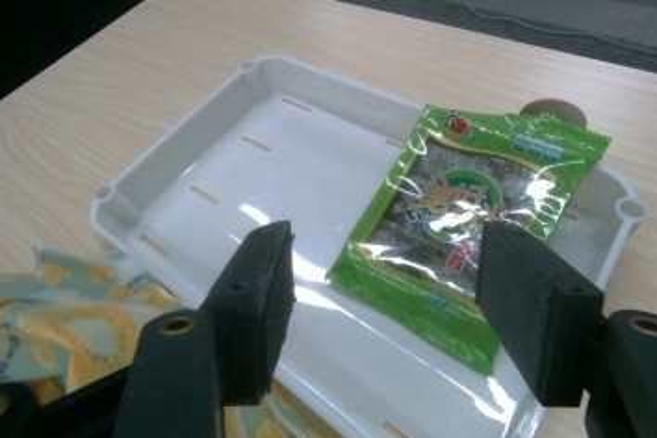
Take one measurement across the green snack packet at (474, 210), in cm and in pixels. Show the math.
True size ≈ 15.4 cm
Edge pixels: (407, 327), (529, 115)
Size in pixels = √((529 − 407)² + (327 − 115)²) = 245 px
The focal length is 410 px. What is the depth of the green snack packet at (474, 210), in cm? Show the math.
Depth = focal length × true size ÷ size in pixels = 410 × 15.4 ÷ 245 = 25.8 cm
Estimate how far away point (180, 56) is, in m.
0.46
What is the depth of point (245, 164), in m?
0.34
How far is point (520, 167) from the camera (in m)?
0.24
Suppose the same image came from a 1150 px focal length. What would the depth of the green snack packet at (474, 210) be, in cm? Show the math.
Depth = focal length × true size ÷ size in pixels = 1150 × 15.4 ÷ 245 = 72.3 cm
